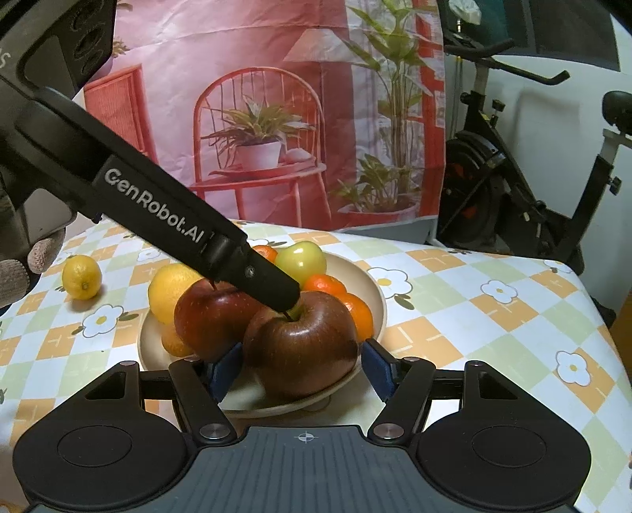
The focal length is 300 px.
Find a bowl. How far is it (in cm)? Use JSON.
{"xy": [247, 399], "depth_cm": 17.7}
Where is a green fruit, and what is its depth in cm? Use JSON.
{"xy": [301, 261], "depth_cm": 25.3}
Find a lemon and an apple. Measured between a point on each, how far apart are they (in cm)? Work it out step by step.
Lemon: at (82, 273), depth ≈ 27.7 cm
Apple: at (299, 357), depth ≈ 11.9 cm
Difference across the image ≈ 26.0 cm
Depth difference = 27.7 - 11.9 = 15.8 cm
Straight-line distance = √(difference across the image² + depth difference²) = √(26.0² + 15.8²) = 30.4 cm
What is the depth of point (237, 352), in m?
0.123
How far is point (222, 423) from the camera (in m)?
0.060
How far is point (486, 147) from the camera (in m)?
0.877
